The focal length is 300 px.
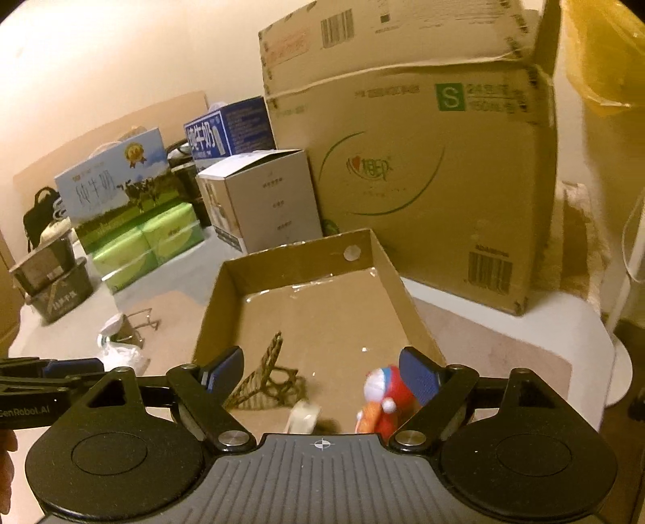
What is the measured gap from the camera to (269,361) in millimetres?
253

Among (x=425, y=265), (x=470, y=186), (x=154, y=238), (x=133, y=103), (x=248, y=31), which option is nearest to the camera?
(x=470, y=186)

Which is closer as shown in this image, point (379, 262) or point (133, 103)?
point (379, 262)

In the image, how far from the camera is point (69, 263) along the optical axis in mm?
540

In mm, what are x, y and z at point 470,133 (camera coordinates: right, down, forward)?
(141, -138, 236)

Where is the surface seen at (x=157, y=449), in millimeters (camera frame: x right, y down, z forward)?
(-34, 35, 48)

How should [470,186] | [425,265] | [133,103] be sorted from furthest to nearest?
[133,103] > [425,265] > [470,186]

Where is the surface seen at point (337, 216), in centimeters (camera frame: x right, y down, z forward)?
(2.5, -9.4, 44.6)

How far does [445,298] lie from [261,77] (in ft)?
4.618

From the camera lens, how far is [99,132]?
3.951 feet

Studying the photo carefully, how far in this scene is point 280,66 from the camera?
36.5 cm

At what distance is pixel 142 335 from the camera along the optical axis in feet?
1.367

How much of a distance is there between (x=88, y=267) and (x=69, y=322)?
179mm

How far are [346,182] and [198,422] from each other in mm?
376

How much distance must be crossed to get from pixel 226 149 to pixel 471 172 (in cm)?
40.6

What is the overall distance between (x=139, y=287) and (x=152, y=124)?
1.416m

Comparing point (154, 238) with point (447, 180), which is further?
point (154, 238)

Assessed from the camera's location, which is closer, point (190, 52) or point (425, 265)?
point (425, 265)

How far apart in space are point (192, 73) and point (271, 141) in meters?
1.625

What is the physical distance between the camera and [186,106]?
1.536 metres

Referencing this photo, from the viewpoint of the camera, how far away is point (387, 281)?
370 mm

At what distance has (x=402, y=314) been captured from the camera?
321mm

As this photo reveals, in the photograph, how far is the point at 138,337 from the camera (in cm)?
40.6
